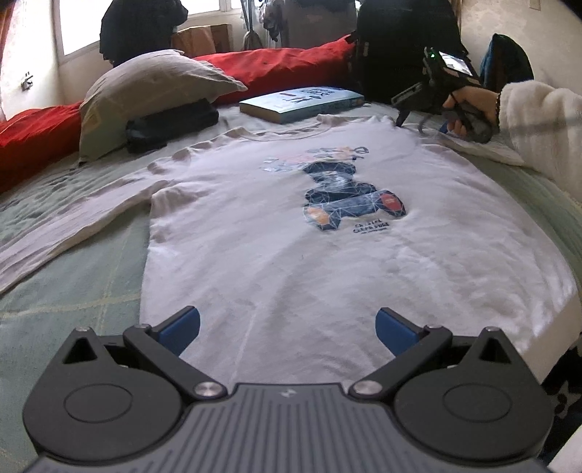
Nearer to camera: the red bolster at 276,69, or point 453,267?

point 453,267

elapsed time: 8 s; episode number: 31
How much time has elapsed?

8 s

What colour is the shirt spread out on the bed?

The shirt is white.

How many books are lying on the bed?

Just one.

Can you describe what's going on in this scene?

A white T-shirt with a printed design is spread out on a bed with a pale green cover. Behind it are a pillow, some red fabric, a book and a dark folded item. At the right, someone in a light fuzzy sleeve is holding a black device over the bed, and dark gripper fingers show along the bottom edge.

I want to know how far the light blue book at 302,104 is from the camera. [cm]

roughly 53.8 centimeters

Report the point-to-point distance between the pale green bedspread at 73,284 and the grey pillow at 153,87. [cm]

roughly 54.1 centimeters

